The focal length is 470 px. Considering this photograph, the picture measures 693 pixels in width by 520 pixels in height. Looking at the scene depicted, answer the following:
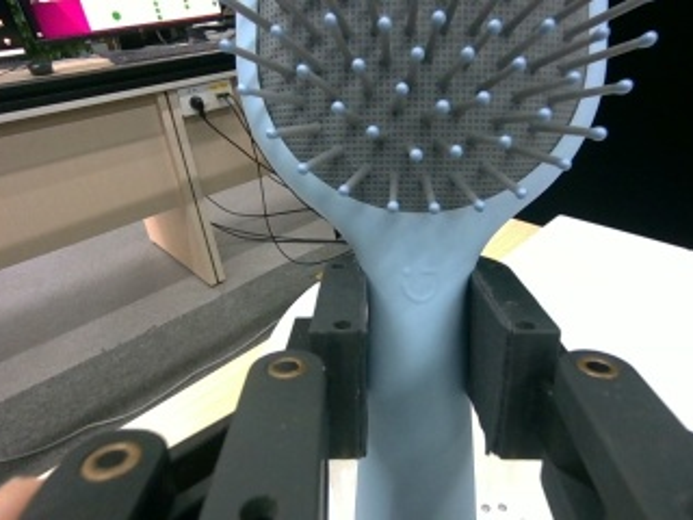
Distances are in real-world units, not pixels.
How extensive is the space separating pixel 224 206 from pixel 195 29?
0.788 m

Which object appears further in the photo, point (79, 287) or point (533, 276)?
point (79, 287)

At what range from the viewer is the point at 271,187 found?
95.92 inches

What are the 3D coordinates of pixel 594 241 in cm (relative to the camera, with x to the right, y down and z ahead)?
(25.2, -1.9, 46.2)

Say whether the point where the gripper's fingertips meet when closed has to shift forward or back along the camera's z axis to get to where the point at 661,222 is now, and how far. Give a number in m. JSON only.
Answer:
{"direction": "forward", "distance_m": 0.548}

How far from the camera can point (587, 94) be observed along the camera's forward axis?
7.7 centimetres

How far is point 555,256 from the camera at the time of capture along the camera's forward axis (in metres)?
0.444

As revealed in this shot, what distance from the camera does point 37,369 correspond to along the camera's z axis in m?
1.444

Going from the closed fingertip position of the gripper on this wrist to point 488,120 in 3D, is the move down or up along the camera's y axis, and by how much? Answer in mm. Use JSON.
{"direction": "up", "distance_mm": 33}

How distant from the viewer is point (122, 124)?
1.356 m

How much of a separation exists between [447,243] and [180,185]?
1567mm

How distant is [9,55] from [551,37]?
183.3 centimetres

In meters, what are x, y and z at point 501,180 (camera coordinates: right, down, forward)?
(0.027, -0.014, 0.081)

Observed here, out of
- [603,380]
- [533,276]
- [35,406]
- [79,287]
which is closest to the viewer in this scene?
[603,380]

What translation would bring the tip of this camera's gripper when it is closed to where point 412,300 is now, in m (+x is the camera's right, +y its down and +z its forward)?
(-0.004, 0.000, -0.021)

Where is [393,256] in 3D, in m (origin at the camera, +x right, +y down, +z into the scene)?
(0.009, -0.001, 0.090)

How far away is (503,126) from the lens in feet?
0.272

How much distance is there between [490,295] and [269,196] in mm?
2353

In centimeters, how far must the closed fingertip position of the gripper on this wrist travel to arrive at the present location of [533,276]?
34.2

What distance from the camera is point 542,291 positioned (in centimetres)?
39.8

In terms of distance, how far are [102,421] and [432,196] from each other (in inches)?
55.19

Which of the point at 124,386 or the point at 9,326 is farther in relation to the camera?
the point at 9,326

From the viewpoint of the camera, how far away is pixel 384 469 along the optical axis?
99mm

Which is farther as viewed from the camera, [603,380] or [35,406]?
[35,406]

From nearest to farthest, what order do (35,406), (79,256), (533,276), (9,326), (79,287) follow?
(533,276)
(35,406)
(9,326)
(79,287)
(79,256)

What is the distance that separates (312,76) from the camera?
8.0 cm

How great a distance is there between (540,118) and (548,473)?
5.9cm
